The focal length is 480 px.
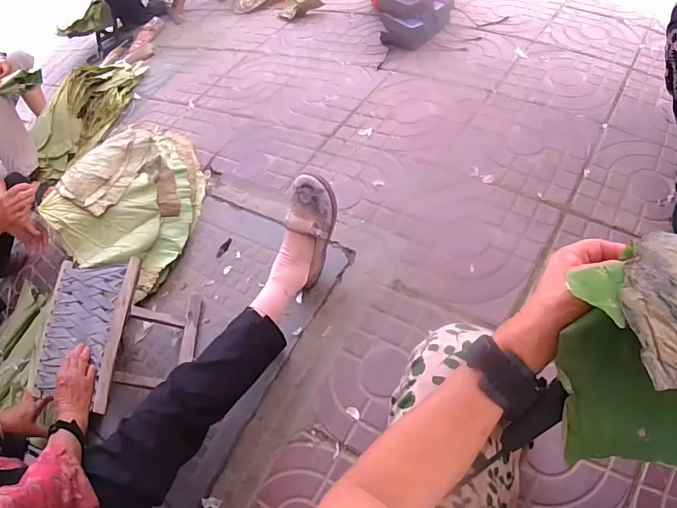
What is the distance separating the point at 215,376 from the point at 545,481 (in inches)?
21.61

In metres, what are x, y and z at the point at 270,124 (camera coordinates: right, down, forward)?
(-0.208, -0.370, 1.348)

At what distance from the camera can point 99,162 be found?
117.3cm

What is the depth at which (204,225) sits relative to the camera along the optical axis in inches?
47.35

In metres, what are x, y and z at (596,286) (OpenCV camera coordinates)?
(0.175, 0.020, 0.294)

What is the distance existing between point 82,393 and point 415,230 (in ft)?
2.373

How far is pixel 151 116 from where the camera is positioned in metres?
1.743

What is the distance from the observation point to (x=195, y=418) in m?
0.693

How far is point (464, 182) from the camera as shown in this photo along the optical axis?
3.374 ft

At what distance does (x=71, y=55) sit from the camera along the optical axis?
270.1 centimetres

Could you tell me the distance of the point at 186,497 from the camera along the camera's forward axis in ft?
2.656

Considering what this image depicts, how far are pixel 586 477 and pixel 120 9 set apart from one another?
2.697 m

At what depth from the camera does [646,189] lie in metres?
0.909

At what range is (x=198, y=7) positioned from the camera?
214.5 centimetres

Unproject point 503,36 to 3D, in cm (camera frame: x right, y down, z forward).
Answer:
(48.3, -71.5, 137.3)

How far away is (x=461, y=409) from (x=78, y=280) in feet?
2.745
